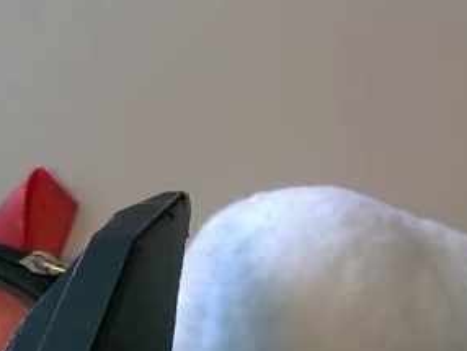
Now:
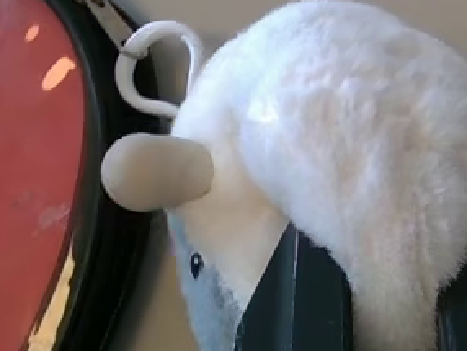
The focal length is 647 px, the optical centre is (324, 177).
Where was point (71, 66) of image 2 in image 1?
out of view
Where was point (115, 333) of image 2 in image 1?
out of view
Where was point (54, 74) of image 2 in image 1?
out of view
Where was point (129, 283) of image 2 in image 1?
out of view
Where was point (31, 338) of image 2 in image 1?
out of view
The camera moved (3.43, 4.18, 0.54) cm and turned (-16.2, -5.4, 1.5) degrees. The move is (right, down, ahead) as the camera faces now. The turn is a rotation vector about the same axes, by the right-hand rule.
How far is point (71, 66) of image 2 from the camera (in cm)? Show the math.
In image 1: out of view, so can't triangulate
Depth ≈ 18.9 cm
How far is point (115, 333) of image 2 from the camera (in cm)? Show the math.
In image 1: out of view, so can't triangulate
Depth ≈ 18.1 cm
